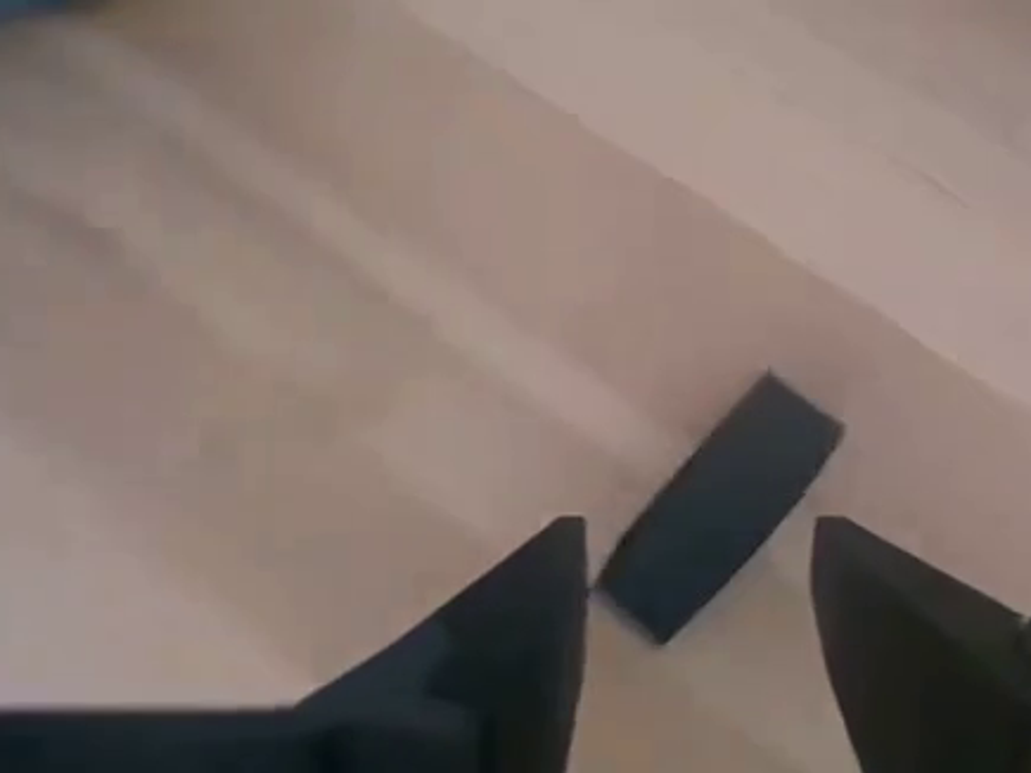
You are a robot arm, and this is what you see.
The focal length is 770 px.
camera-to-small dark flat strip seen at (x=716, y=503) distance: 159 millimeters
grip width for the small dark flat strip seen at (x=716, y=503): 22 millimeters
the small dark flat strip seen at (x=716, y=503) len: 59 millimeters
